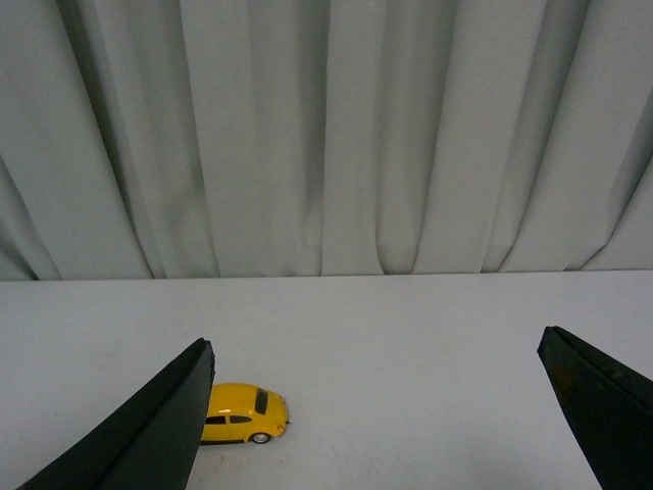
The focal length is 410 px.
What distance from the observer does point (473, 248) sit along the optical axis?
21.19 inches

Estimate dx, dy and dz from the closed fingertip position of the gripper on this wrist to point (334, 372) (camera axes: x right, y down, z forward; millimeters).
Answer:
(0, 106, 328)

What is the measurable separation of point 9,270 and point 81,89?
1.009 ft

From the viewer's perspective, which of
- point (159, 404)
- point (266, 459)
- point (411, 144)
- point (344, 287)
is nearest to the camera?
point (159, 404)

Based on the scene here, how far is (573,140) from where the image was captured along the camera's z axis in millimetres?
447

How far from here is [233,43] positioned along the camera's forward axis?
15.04 inches

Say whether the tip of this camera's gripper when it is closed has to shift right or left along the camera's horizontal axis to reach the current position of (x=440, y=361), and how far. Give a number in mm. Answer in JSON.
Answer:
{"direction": "right", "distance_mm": 115}

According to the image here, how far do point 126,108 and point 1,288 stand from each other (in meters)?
0.340

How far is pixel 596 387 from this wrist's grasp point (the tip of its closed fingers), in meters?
0.050

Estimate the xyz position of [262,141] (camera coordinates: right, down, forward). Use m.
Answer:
(-0.070, -0.118, 0.443)

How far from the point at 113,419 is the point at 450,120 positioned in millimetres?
427

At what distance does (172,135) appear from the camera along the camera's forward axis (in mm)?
451

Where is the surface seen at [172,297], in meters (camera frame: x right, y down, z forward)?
(-0.204, 0.063, 0.538)

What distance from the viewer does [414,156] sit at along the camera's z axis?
0.469 m

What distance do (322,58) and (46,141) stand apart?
313mm

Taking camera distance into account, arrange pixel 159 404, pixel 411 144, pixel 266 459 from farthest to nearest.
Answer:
1. pixel 411 144
2. pixel 266 459
3. pixel 159 404

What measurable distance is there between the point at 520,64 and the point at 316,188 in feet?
0.816

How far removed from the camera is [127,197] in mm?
505

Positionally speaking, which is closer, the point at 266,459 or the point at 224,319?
the point at 266,459

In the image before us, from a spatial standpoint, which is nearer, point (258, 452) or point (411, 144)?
point (258, 452)

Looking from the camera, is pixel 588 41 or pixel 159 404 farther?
pixel 588 41

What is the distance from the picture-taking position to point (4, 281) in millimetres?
573

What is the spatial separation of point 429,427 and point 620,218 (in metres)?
0.393

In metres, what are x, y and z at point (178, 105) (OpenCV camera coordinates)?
(-0.160, -0.155, 0.434)

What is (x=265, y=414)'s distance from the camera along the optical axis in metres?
0.352

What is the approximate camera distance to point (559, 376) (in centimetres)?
9.2

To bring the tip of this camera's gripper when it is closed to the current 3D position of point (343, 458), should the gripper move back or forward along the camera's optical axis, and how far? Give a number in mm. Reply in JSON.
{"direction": "forward", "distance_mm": 244}
